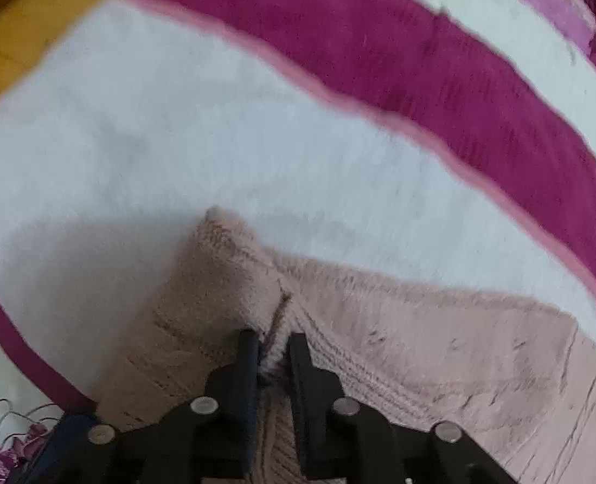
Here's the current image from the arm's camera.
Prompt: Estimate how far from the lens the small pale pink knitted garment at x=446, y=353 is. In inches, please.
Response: 5.8 inches

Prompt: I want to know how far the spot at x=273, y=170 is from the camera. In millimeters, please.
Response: 153 millimeters

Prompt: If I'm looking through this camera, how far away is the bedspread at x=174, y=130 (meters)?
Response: 0.149 meters

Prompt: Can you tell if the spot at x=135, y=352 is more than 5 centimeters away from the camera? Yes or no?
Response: yes

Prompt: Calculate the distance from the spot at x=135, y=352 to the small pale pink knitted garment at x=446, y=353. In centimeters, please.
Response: 14.3 centimeters

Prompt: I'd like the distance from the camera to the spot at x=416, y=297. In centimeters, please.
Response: 15.1 centimeters

